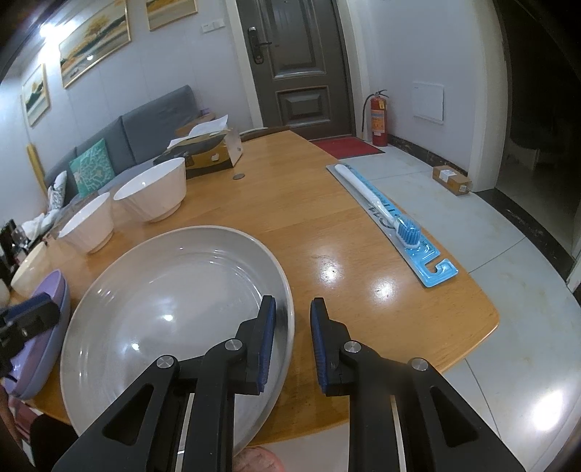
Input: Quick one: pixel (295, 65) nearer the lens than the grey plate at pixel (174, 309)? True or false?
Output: false
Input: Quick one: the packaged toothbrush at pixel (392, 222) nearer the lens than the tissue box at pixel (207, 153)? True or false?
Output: true
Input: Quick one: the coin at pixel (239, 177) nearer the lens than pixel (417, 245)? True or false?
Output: false
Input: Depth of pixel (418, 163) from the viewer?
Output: Looks like 137.4 cm.
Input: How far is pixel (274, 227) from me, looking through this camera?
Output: 21.7 cm or so.
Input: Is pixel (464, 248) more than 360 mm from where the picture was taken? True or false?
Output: true
